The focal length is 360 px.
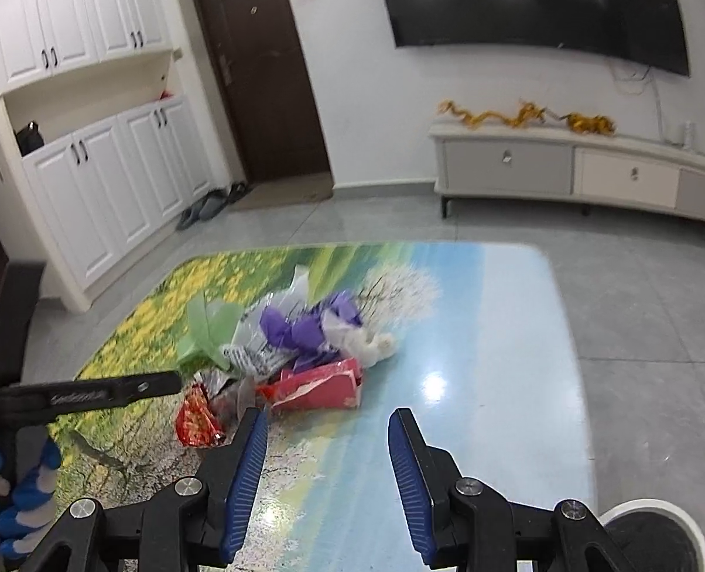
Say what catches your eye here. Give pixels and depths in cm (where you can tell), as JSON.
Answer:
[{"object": "red box", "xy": [319, 387], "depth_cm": 27.1}, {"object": "round white-rimmed bin", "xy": [670, 560]}, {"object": "low TV cabinet", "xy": [582, 168], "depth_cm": 129.9}]

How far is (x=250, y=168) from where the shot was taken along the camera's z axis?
9.284 ft

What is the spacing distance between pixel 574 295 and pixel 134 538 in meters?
1.261

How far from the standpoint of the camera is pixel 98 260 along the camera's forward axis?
1723 mm

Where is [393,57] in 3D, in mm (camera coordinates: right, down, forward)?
(219, -1137, 1525)

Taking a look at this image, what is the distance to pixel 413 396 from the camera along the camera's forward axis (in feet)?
0.911

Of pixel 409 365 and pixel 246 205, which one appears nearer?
pixel 409 365

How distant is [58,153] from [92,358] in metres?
1.758

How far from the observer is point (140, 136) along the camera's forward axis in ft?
6.387

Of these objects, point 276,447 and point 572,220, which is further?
point 572,220

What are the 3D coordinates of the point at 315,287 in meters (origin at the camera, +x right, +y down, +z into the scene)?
(-0.045, 0.002, 0.440)

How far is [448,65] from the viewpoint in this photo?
1.472 meters

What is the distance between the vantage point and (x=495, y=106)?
4.992 feet

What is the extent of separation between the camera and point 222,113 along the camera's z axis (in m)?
2.519

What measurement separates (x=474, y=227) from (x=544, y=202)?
1.658 ft

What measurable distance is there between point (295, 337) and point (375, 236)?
4.430 ft

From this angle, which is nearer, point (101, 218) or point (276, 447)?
point (276, 447)

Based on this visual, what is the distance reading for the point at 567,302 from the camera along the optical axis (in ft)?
3.337
